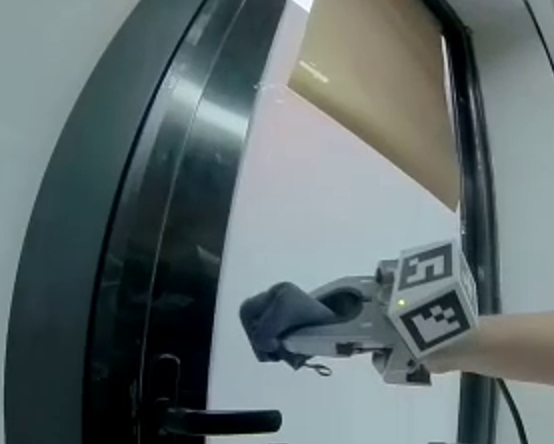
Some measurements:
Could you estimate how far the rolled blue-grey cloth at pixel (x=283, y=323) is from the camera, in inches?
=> Around 10.9 in
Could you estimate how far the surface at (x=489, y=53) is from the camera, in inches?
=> Around 40.6 in
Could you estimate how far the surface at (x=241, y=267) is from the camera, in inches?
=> Around 14.8 in
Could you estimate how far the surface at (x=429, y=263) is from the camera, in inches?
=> Around 9.6 in
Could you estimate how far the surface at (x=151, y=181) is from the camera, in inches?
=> Around 11.7 in
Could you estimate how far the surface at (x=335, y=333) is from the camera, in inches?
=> Around 10.4 in
